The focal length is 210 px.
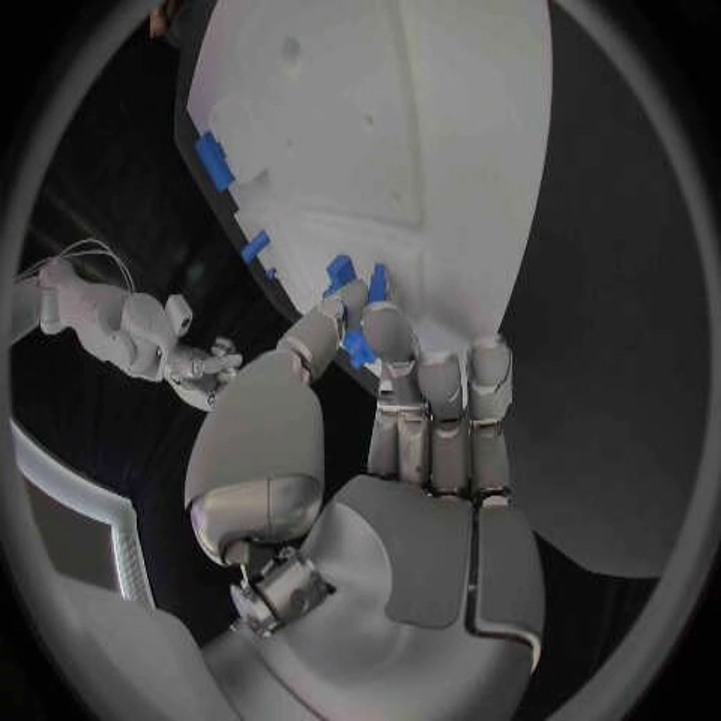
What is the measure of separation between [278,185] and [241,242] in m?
0.414

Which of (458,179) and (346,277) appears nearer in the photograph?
(458,179)

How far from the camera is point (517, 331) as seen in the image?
10.0 cm

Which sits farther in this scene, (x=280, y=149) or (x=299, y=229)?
(x=299, y=229)

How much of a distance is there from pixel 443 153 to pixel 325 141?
6.5cm

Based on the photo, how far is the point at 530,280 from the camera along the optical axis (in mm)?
77

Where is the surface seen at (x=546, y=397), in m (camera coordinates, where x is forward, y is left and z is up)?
(0.111, -0.131, -0.021)

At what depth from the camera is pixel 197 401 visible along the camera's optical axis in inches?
10.93

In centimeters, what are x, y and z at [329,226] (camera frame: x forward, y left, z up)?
(14.6, 2.7, 8.6)

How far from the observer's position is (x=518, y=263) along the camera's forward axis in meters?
0.069

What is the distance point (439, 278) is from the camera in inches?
4.36

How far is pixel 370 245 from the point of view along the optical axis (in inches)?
5.14

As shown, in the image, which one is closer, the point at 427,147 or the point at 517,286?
the point at 427,147

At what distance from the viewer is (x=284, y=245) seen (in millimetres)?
221

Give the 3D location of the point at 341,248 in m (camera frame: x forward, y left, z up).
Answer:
(0.156, 0.018, 0.074)

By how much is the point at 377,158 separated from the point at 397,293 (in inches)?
3.18

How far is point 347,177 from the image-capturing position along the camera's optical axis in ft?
0.310

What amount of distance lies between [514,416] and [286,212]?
0.886 ft

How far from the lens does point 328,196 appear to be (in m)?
0.114

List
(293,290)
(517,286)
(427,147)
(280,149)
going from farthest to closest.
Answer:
(293,290) → (280,149) → (517,286) → (427,147)

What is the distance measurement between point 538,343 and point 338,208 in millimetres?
140

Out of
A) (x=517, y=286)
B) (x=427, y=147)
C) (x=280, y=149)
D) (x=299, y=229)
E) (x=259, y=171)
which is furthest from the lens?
(x=299, y=229)

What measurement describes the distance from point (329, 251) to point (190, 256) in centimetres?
96.6
